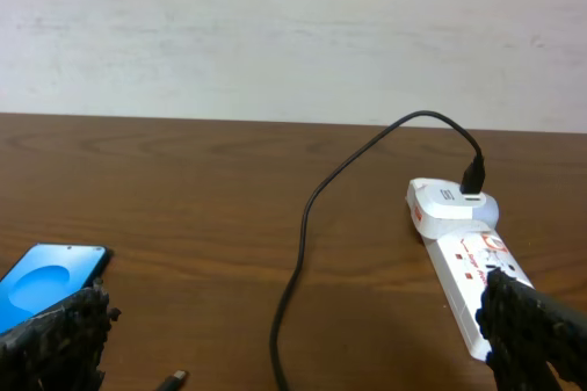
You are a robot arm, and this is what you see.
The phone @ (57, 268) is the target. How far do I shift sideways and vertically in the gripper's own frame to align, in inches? left: 8, then down: 5
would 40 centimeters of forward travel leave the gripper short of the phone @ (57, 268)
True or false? false
